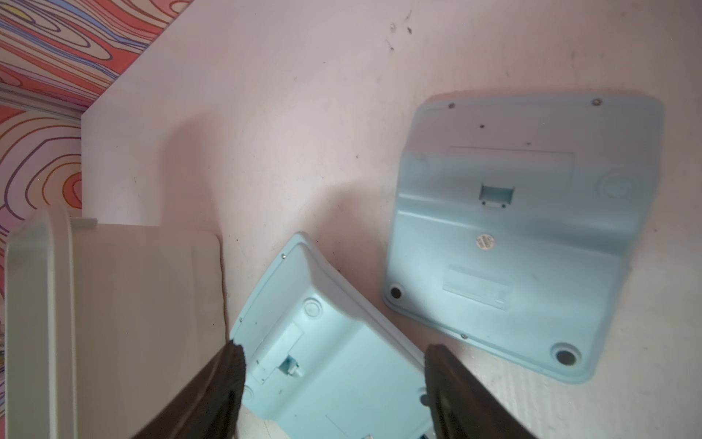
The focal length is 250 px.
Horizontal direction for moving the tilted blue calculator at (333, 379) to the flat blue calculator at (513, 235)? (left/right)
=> right
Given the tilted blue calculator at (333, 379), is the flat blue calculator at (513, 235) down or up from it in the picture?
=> up
